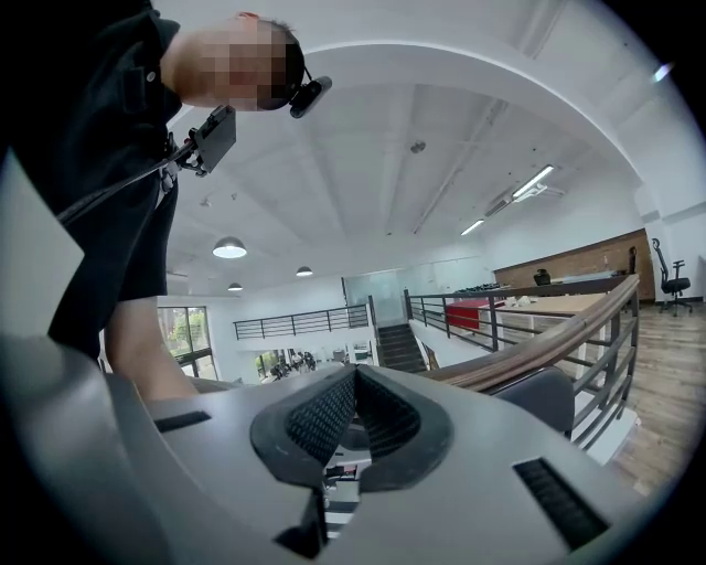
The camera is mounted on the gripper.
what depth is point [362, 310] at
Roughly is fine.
Around 633 cm.
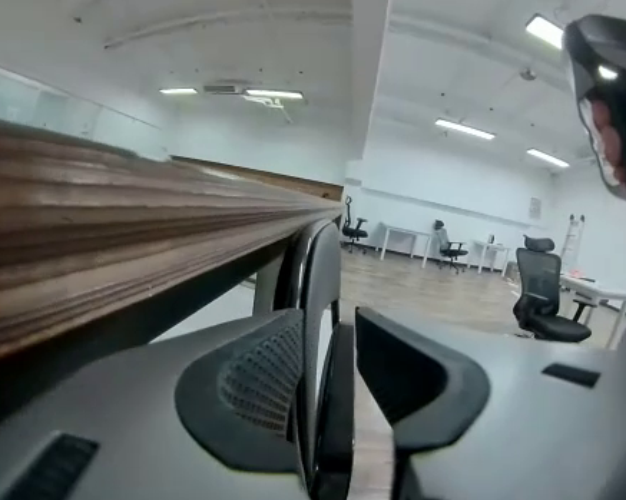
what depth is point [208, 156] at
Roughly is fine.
Around 540 cm.
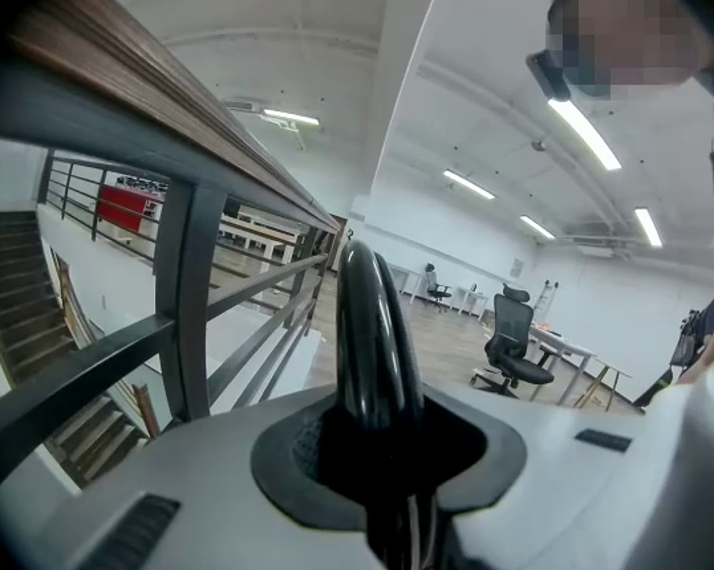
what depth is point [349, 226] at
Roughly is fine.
Around 490 cm.
